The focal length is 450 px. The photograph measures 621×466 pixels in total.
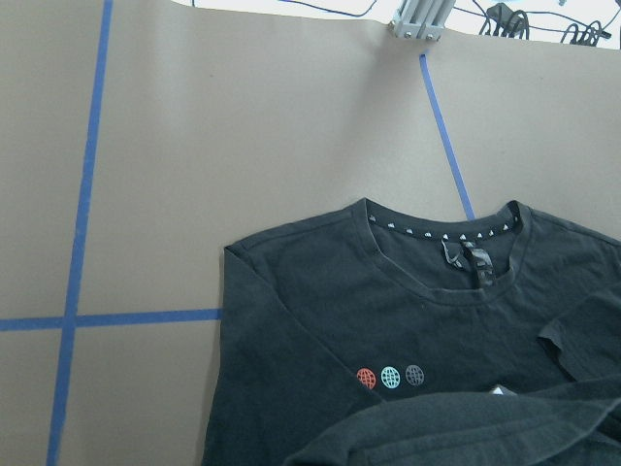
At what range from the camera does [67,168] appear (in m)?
0.434

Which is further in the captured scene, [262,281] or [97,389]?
[262,281]

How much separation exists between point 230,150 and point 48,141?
177mm

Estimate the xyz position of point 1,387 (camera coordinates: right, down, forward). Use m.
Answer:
(-0.235, 0.115, 0.340)

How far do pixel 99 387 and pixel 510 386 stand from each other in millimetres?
357

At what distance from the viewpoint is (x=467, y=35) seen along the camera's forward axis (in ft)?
2.147

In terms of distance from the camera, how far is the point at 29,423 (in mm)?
333

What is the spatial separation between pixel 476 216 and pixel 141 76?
1.332 feet

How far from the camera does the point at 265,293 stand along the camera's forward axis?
0.409 m

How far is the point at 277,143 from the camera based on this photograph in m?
0.498

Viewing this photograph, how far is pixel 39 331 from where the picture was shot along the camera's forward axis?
1.192 feet

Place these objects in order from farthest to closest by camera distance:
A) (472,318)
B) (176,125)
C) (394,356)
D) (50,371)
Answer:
(176,125), (472,318), (394,356), (50,371)

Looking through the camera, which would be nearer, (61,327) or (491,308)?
(61,327)

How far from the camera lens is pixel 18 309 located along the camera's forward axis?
36.8 centimetres

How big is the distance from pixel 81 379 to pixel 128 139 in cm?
23.8

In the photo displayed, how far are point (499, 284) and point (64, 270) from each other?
0.414 m

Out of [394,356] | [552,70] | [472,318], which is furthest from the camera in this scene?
[552,70]

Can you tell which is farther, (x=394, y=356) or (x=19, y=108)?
(x=19, y=108)

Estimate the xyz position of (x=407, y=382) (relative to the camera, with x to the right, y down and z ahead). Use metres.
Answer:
(0.085, 0.131, 0.401)

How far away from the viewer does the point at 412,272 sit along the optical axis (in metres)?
0.453

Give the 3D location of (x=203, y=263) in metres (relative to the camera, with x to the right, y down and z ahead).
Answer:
(-0.100, 0.026, 0.418)

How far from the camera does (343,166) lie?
1.646ft

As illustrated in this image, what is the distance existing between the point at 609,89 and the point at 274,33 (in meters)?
0.497
